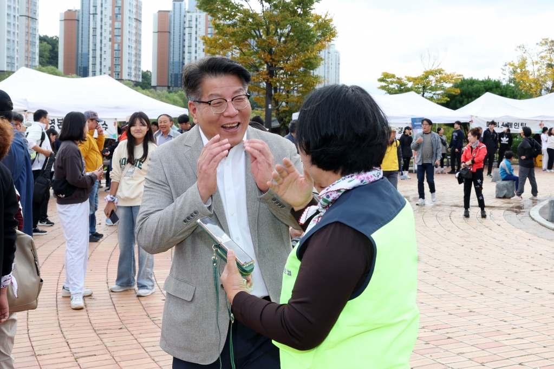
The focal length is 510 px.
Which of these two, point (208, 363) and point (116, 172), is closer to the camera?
point (208, 363)

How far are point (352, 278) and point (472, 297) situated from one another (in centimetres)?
507

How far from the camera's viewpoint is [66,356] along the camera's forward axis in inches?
160

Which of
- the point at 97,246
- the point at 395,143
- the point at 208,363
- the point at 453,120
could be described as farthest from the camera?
the point at 453,120

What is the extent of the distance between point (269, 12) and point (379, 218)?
24.7 m

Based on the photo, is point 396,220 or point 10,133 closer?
point 396,220

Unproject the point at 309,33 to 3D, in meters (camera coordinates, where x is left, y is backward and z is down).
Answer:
(-1.56, -24.33, -7.25)

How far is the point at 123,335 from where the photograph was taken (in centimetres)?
455

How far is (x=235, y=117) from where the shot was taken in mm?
2102

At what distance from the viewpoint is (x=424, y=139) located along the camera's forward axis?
12.9 metres

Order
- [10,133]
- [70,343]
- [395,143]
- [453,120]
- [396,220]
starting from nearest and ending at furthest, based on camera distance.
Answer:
[396,220], [10,133], [70,343], [395,143], [453,120]

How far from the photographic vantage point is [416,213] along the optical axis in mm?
11742

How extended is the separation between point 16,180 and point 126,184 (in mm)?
1775

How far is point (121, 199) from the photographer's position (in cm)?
581

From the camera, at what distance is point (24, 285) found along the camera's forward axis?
2.89 m

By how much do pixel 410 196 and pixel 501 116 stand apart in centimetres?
967

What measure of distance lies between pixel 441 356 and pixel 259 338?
2.67m

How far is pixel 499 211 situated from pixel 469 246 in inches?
160

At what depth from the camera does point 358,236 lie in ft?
4.22

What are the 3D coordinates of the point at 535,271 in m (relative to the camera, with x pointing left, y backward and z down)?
(-3.53, -6.95, 1.20)

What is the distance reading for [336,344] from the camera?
1344 millimetres

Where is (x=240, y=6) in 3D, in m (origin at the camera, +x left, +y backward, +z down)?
(1.78, -24.91, -8.75)

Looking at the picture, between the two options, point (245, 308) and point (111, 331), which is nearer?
point (245, 308)
